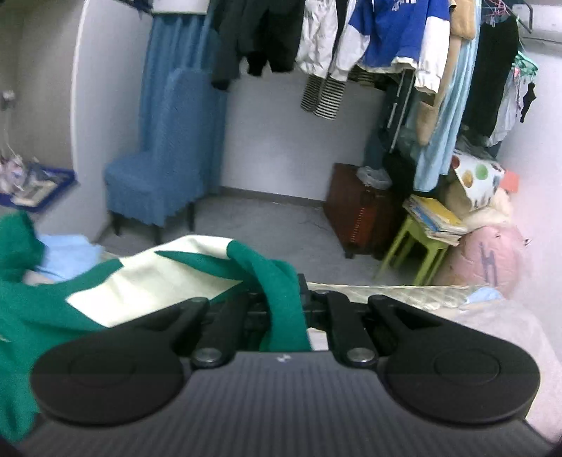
Between the spot at pixel (312, 205) and the spot at pixel (406, 194), the one that comes first in depth is the spot at pixel (406, 194).
The spot at pixel (445, 126) has a depth from the camera of 0.82 m.
Out of the spot at pixel (129, 60) and the spot at pixel (281, 89), closest to the camera is the spot at pixel (129, 60).
The spot at pixel (219, 215) is more remote from the camera than the spot at pixel (371, 224) by 0.23 m.
